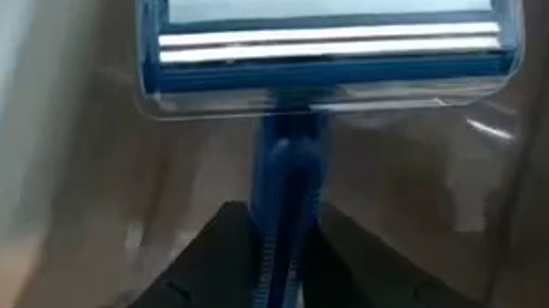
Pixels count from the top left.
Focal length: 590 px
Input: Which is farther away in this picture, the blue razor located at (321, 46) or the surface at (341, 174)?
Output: the surface at (341, 174)
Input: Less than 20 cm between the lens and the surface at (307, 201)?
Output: yep
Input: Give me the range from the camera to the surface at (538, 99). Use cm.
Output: 19.4 cm
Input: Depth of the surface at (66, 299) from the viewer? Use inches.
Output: 8.9 in
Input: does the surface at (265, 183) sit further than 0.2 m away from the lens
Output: nope
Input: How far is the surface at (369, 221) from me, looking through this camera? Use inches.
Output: 8.0 in
